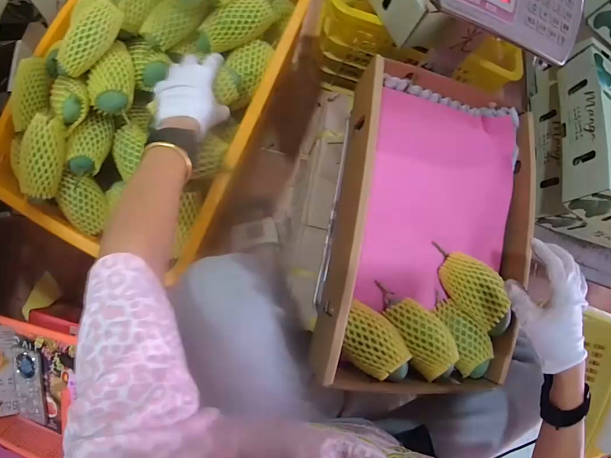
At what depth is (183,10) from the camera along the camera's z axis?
42.2cm

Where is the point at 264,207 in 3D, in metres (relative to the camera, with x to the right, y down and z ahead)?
(-0.089, -0.047, 0.761)

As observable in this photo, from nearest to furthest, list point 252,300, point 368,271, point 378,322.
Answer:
point 252,300 < point 378,322 < point 368,271

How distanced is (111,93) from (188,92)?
0.122 meters

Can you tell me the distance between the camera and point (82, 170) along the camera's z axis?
1.364 feet

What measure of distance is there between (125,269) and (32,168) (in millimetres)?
269

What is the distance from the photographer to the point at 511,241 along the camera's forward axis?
46.7cm

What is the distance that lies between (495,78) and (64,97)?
0.761 m

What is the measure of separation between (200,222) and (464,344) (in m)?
0.402

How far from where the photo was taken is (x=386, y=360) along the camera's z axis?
406mm

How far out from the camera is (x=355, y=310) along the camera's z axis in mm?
444

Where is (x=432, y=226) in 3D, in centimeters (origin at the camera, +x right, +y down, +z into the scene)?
(19.6, 0.1, 52.3)

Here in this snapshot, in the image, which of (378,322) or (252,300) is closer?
(252,300)

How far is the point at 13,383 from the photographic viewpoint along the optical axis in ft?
1.552

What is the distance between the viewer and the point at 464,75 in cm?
61.1

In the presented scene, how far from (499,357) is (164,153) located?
0.517 meters

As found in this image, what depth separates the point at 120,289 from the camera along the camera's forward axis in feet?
0.746

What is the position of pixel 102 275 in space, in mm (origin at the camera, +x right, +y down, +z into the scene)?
(-150, 38, 234)

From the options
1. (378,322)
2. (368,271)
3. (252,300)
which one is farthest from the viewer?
(368,271)

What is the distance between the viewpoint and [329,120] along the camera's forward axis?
633mm

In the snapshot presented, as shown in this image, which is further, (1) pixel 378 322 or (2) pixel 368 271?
(2) pixel 368 271

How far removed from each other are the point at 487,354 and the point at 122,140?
619 mm
